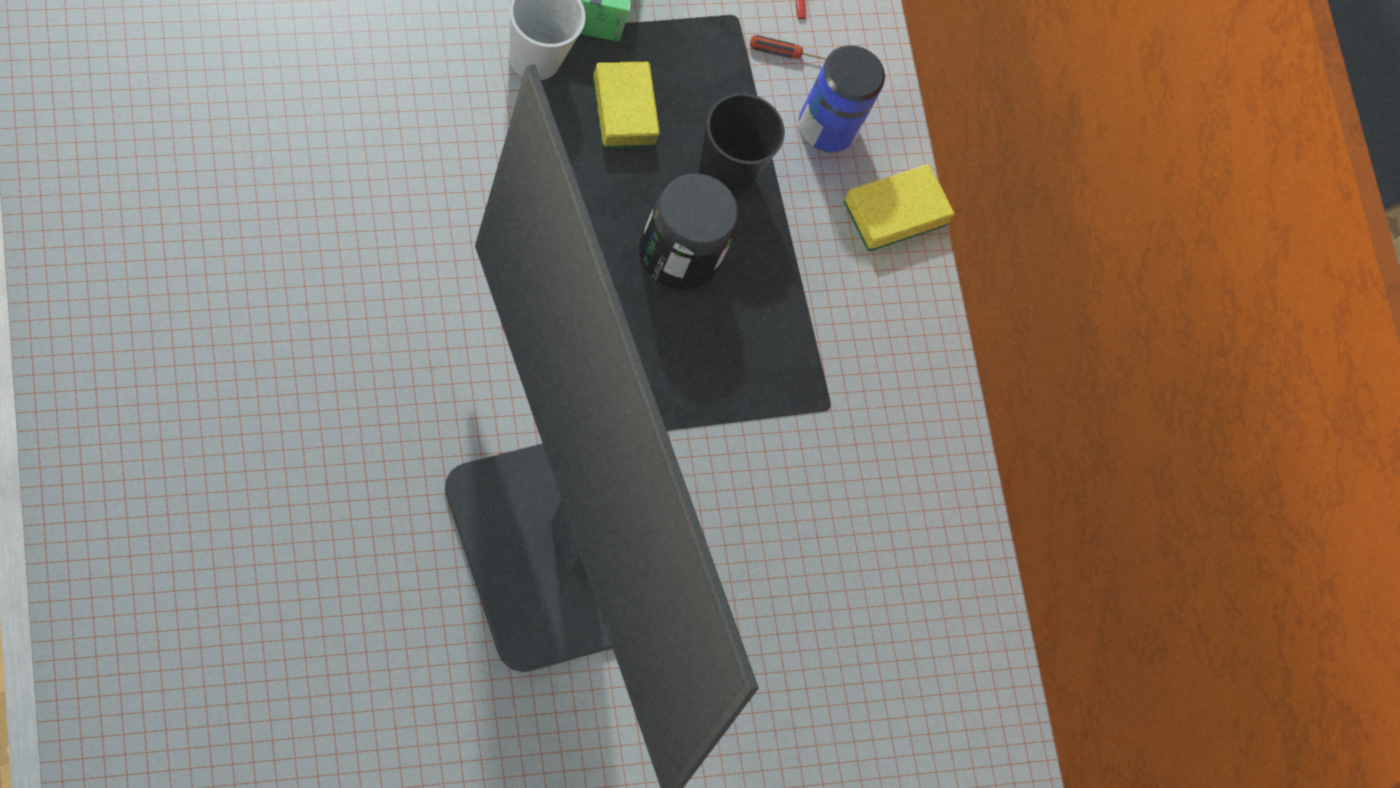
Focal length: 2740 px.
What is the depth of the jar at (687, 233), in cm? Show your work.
Physical size ≈ 12.4 cm
Edges: (667, 285), (711, 177)
Size in pixels = √((711 - 667)² + (285 - 177)²) = 117 px
Distance from the camera = focal length · physical size / size in pixels = 2740 · 12.4 / 117 = 290.4 cm
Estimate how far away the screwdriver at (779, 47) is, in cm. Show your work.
Physical size ≈ 8.4 cm
Edges: (750, 41), (825, 58)
Size in pixels = √((825 - 750)² + (58 - 41)²) = 77 px
Distance from the camera = focal length · physical size / size in pixels = 2740 · 8.4 / 77 = 298.9 cm
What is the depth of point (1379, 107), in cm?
366.5
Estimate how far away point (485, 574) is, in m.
2.659
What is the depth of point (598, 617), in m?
2.666
